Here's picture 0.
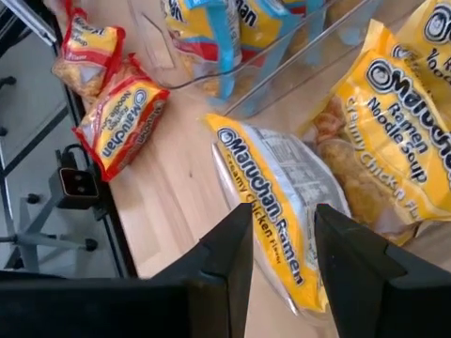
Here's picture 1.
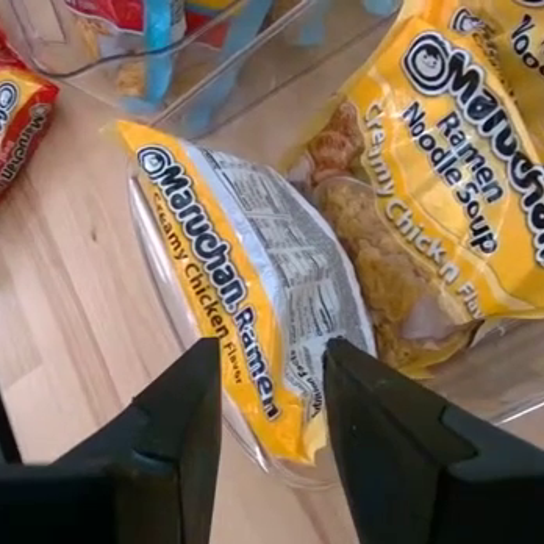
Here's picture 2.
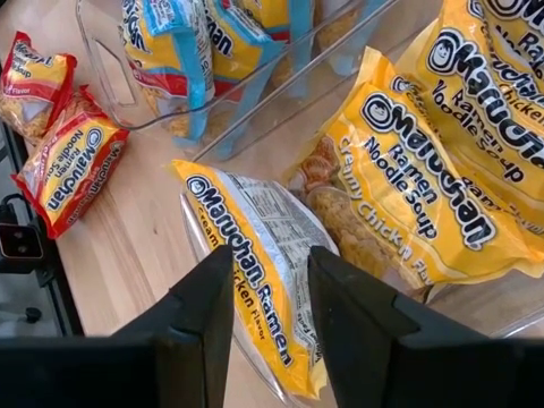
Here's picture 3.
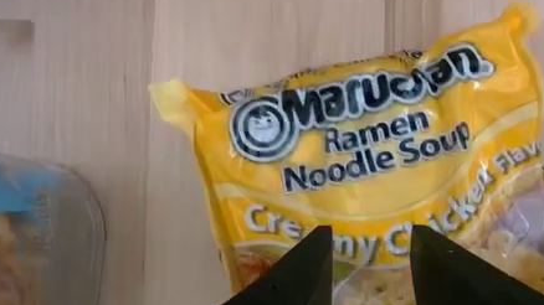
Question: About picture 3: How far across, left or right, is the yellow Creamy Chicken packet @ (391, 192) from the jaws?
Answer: Right by 0.9 cm

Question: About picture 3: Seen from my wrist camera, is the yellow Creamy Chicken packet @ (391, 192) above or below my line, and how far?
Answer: Up by 0.4 cm

